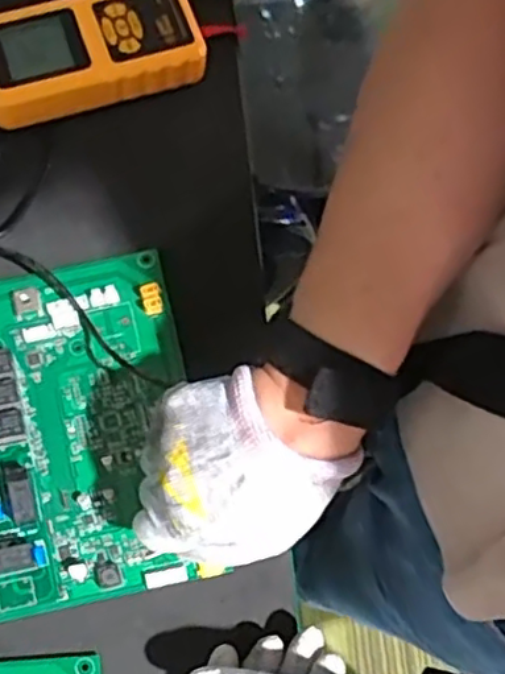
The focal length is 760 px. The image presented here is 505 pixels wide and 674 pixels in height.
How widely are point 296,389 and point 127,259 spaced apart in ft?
0.571

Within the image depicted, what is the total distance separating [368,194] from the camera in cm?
34.1

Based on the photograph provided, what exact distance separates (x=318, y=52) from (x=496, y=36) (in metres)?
0.804

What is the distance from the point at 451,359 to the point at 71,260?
24.4cm

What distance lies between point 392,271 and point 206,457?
11.3 cm

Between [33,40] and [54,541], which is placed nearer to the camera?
[54,541]

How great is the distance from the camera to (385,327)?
0.346m

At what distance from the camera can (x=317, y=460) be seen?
347 mm

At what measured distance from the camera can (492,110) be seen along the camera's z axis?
0.341m

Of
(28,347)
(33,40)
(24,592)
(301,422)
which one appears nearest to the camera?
(301,422)

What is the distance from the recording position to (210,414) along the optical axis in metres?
0.356

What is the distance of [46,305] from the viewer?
17.93 inches

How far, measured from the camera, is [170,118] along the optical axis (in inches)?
20.77

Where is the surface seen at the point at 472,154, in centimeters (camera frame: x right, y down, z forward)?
(8.7, -7.1, 34.2)

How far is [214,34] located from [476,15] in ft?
0.807

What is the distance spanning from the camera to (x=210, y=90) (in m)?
0.534

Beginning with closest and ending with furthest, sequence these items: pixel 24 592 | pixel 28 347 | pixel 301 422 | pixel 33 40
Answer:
pixel 301 422 → pixel 24 592 → pixel 28 347 → pixel 33 40

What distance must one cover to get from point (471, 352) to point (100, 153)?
28.1cm

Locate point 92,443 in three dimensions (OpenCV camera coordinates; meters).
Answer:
(-0.093, 0.063, 0.431)

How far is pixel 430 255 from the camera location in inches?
13.56

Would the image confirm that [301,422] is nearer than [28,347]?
Yes

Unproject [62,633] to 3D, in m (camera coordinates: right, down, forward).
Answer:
(-0.104, 0.164, 0.391)

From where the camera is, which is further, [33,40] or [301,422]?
[33,40]
